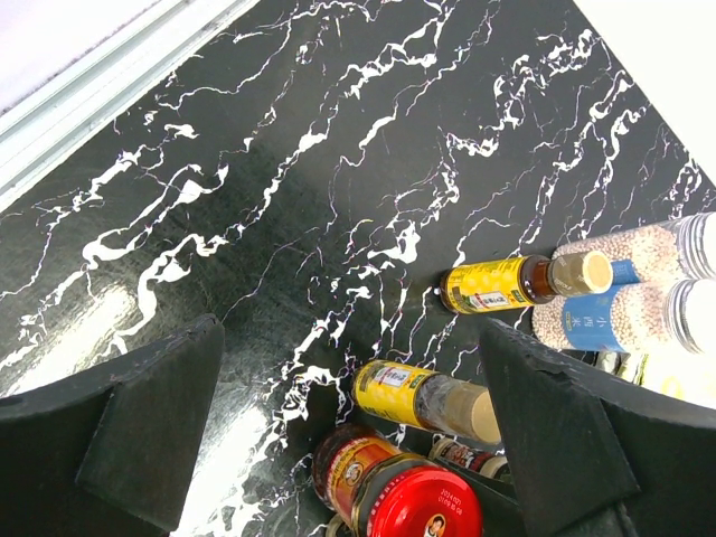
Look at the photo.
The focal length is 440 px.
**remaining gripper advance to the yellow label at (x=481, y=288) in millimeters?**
135 mm

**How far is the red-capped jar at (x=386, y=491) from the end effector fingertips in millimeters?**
131 mm

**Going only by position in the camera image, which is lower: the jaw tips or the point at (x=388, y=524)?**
the point at (x=388, y=524)

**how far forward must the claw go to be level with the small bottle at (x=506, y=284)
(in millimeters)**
123 mm

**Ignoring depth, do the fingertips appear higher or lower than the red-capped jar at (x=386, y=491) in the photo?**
higher

